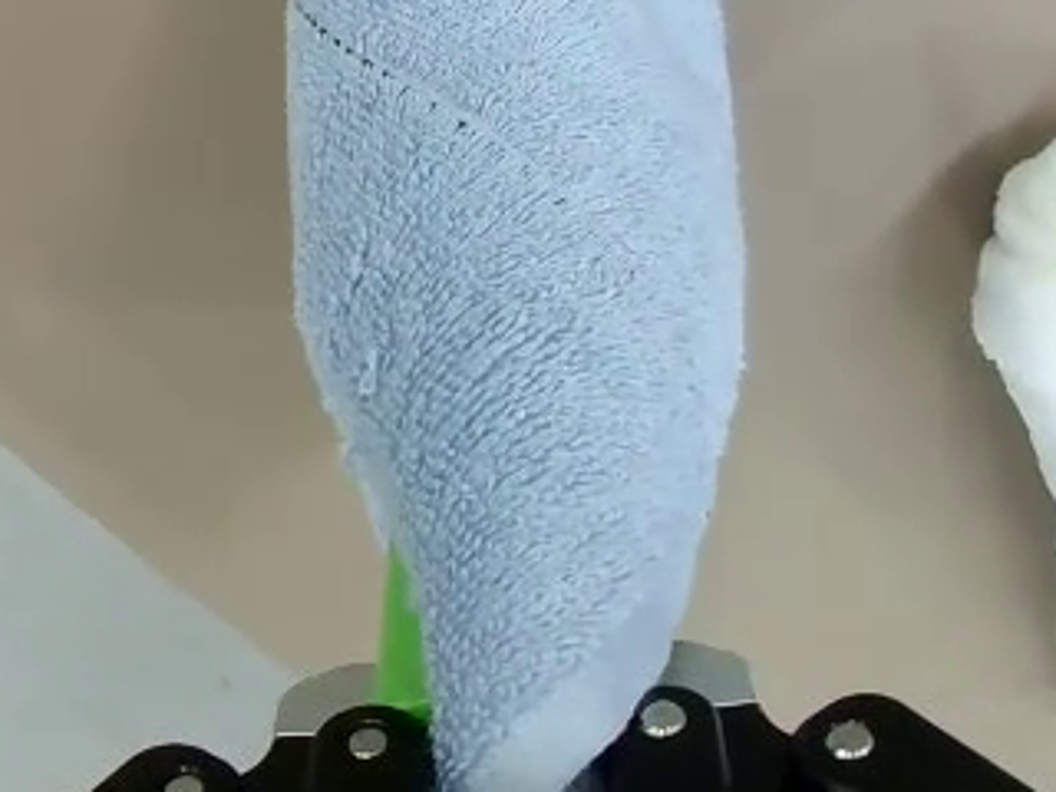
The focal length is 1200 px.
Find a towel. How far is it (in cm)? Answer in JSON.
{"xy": [513, 153], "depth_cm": 13.3}
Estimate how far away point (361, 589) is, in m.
0.321
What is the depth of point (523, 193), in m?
0.131
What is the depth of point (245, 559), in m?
0.317
